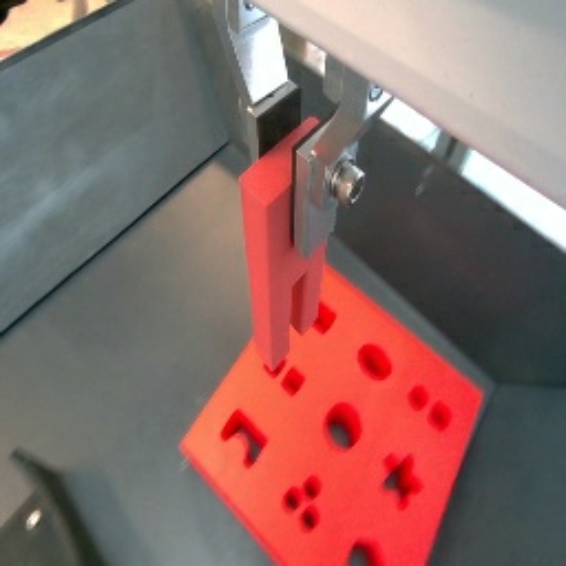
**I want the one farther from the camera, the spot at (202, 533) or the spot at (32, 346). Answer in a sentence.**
The spot at (32, 346) is farther.

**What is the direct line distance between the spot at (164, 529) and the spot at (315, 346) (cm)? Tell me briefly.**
About 21.5cm apart.

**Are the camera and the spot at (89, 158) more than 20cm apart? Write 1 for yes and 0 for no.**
1

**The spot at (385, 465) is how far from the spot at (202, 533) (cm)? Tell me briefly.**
roughly 19.6cm

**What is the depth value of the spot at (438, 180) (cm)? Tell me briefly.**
Maybe 38.8cm.

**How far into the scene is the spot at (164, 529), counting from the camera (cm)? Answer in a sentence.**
It's 35.7cm away.

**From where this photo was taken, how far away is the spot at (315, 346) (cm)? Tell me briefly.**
Looks like 39.2cm.

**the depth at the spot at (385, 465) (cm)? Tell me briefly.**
Estimated at 34.2cm.

